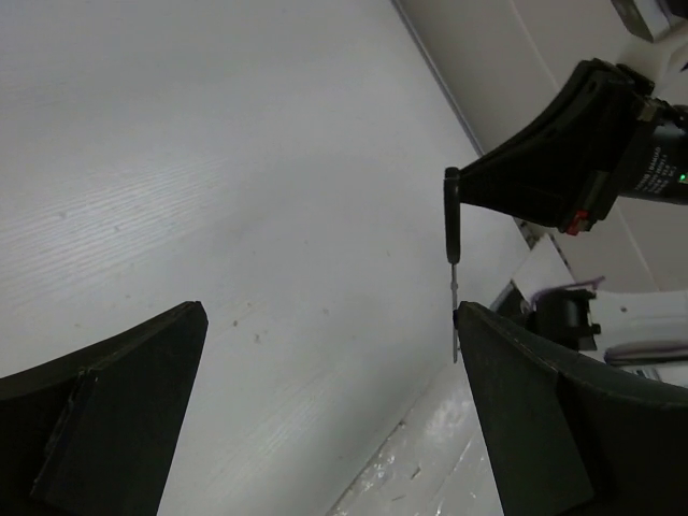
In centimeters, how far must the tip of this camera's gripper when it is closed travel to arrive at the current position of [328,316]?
33.1

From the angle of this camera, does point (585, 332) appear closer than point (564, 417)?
No

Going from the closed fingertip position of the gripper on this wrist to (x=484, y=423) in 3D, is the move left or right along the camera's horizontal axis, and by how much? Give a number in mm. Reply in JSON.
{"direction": "right", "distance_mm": 46}

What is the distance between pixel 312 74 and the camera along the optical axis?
1.872ft

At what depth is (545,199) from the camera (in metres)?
0.292

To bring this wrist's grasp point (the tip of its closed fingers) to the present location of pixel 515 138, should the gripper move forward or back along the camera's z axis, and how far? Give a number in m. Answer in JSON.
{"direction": "forward", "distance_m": 0.144}

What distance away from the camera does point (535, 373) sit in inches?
3.51

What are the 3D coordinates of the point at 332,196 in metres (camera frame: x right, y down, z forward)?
(-0.018, -0.085, 0.531)

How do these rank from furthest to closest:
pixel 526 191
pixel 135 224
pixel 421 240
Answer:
pixel 421 240, pixel 135 224, pixel 526 191

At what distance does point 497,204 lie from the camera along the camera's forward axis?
1.010 feet

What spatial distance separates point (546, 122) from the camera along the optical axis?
0.917 feet

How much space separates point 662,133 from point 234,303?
36.3 centimetres

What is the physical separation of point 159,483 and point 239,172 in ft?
1.265

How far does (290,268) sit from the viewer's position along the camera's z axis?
46.5 cm

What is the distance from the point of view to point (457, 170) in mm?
300

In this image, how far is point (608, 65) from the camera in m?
0.259

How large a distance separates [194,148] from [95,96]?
97 millimetres

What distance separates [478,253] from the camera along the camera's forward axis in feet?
2.268

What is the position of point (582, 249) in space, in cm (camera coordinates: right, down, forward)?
(45.8, -2.7, 81.4)

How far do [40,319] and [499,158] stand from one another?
360mm

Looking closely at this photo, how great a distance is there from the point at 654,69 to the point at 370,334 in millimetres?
363

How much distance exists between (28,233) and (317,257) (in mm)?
272

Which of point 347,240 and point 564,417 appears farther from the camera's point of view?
point 347,240

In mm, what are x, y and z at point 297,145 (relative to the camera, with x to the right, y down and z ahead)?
(-62, -146, 520)

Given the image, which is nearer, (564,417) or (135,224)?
(564,417)

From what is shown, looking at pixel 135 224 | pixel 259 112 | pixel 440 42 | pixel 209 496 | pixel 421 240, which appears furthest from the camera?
pixel 440 42

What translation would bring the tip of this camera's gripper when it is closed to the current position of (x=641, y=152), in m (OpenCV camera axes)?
(0.183, -0.084, 0.101)
